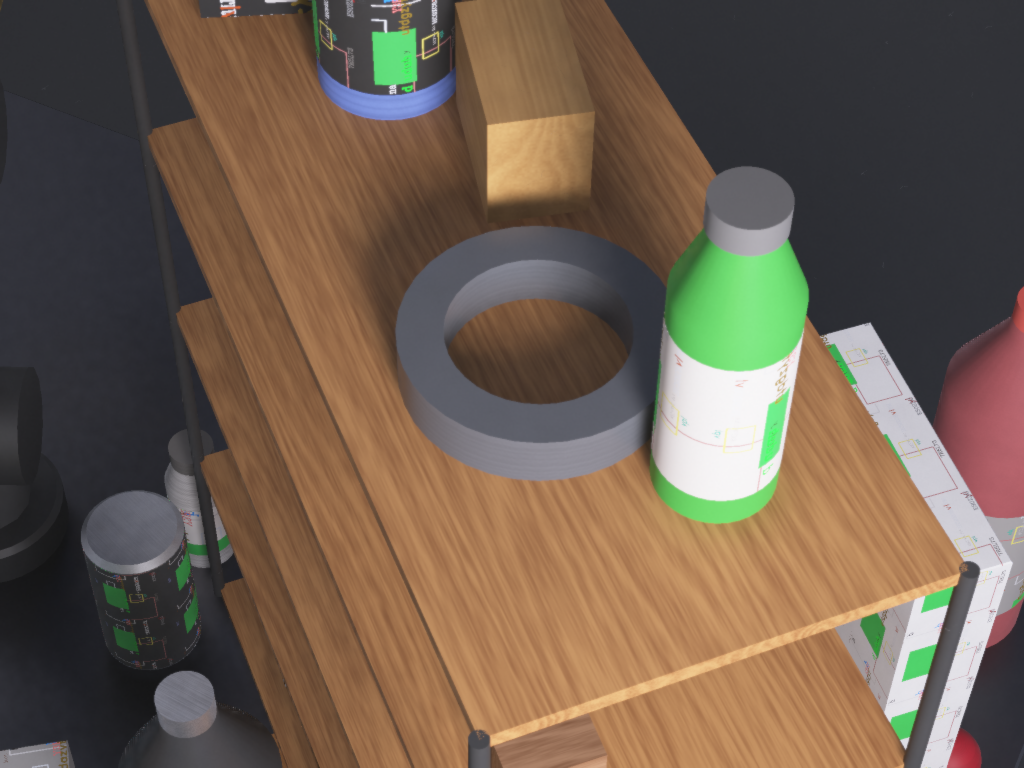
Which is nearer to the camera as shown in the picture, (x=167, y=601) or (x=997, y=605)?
(x=997, y=605)

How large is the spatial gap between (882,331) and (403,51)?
1.782 m

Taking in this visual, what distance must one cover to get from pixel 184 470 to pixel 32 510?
13.4 centimetres

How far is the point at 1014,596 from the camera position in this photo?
1.476 metres

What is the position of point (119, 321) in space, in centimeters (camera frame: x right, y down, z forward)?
(-29.9, -4.8, 169.4)

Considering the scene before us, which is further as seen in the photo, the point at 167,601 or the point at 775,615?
the point at 167,601

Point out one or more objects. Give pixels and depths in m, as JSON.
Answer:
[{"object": "can", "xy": [142, 579], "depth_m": 1.411}, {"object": "block", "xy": [523, 108], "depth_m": 0.916}]

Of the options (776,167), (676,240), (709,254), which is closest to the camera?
(709,254)

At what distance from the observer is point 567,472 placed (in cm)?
86.5

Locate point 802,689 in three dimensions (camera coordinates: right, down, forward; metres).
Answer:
(0.128, 0.134, 0.977)

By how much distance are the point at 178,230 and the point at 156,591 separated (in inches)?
16.41

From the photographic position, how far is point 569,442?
0.850 meters

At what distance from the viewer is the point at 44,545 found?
153.7cm

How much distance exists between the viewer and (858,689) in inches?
38.47

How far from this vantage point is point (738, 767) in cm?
95.2

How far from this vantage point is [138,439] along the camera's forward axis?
5.320 feet

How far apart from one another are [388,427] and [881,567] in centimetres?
20.1

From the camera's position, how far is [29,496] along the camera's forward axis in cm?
154.4
